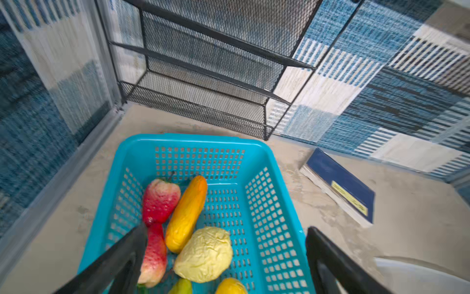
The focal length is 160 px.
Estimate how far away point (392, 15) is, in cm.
32.3
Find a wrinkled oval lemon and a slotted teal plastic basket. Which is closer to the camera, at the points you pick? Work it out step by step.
Wrinkled oval lemon: at (204, 257), depth: about 22.0 cm
Slotted teal plastic basket: at (248, 206), depth: about 33.5 cm
Depths: 22.0 < 33.5
Closer to the camera: wrinkled oval lemon
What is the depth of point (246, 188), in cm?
35.0
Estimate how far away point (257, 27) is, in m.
0.349
